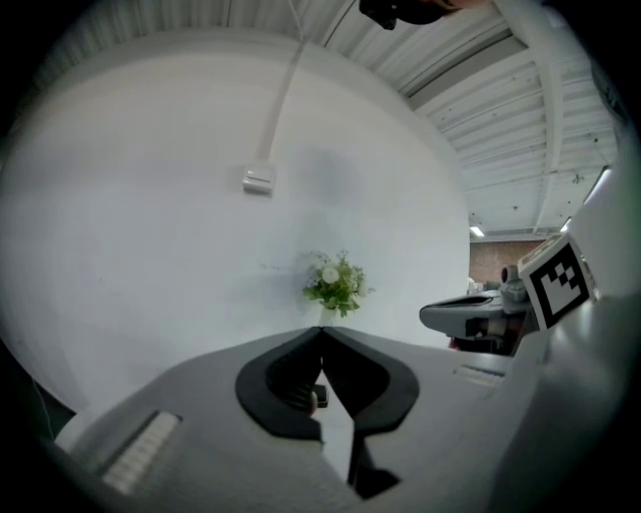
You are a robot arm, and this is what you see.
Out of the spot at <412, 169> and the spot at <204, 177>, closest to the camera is the spot at <204, 177>.
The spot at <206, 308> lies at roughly 35.8 cm from the camera.
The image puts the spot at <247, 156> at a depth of 40.5 cm.
